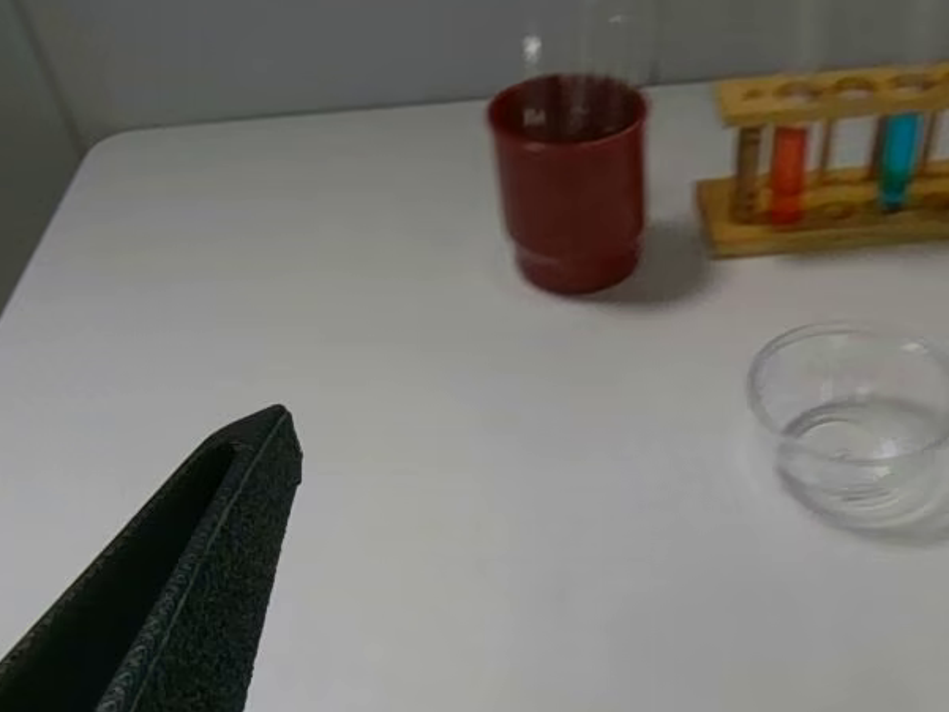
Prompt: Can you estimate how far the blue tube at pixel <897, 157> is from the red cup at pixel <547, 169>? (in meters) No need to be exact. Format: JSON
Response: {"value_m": 0.19}

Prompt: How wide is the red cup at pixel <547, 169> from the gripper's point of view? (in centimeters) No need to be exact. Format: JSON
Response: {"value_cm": 7}

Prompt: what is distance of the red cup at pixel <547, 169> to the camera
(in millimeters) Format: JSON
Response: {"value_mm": 488}

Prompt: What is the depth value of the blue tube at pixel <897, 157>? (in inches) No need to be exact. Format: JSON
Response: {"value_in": 21}

